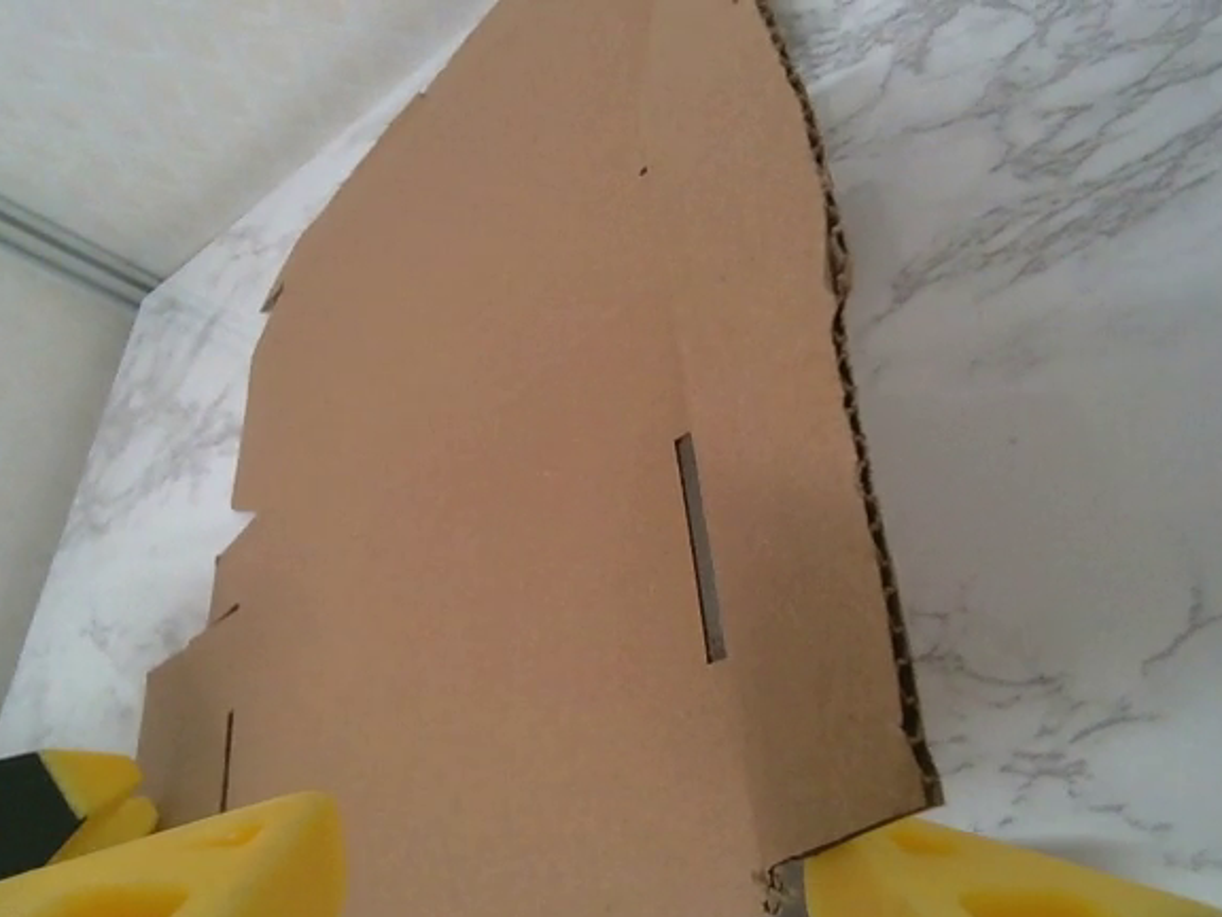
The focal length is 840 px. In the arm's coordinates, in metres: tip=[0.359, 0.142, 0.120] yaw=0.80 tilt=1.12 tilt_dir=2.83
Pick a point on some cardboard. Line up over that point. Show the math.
Cardboard: at (554, 603)
Spot straight below the gripper: (944, 897)
Gap right in the image ≈ -0.091 m
Gap up in the image ≈ 0.083 m
Image right, in the arm's axes = (cos(yaw), sin(yaw)) = (cos(0.80), sin(0.80)) = (0.697, 0.717)
Image up, in the arm's axes = (-sin(yaw), cos(yaw)) = (-0.717, 0.697)
Move = gap right × image right + gap up × image up = -0.091 × (0.697, 0.717) + 0.083 × (-0.717, 0.697) = (-0.123, -0.007) m
New position = tip + move = (0.359, 0.142) + (-0.123, -0.007) = (0.236, 0.135) m
Length of the move = √((-0.123)² + (-0.007)²) = 0.123 m
Already lined up (within 0.02 m)? 0.123 ≥ 0.02, so no
